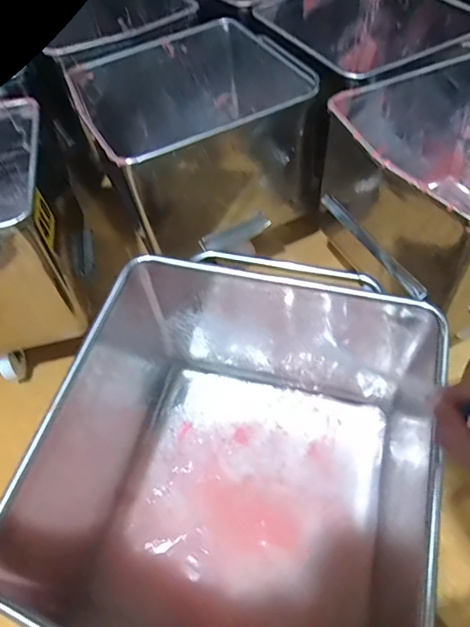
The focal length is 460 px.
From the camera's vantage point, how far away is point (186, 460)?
1.209 m

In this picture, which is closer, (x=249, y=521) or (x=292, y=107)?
(x=249, y=521)

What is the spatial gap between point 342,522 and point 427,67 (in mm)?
1582

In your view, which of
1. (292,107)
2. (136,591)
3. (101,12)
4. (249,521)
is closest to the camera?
(136,591)

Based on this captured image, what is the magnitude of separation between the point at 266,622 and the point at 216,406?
525mm

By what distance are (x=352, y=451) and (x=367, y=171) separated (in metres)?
0.803

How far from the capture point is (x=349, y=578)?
1058 mm

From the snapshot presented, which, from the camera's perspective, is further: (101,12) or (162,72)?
(101,12)

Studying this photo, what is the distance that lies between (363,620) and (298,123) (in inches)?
54.46

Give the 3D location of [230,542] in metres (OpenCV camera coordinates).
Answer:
(-0.010, 0.548, 1.090)

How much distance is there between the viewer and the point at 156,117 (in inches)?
75.30

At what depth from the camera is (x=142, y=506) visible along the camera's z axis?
1.137m

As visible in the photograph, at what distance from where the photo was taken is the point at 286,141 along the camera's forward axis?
158.5 centimetres

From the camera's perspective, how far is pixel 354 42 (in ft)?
6.987

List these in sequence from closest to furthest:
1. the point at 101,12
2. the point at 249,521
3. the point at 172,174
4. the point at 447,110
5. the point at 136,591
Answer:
1. the point at 136,591
2. the point at 249,521
3. the point at 447,110
4. the point at 172,174
5. the point at 101,12

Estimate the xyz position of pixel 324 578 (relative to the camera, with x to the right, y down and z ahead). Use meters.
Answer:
(0.207, 0.613, 1.054)

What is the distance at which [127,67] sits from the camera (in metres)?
1.732

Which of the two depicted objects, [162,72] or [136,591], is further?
[162,72]

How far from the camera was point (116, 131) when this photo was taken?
6.291 feet

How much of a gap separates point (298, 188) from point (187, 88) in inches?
24.91

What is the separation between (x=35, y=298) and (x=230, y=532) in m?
0.862

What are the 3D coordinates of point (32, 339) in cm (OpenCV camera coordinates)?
(-65.9, 8.3, 148.4)

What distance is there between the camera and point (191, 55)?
1.733m
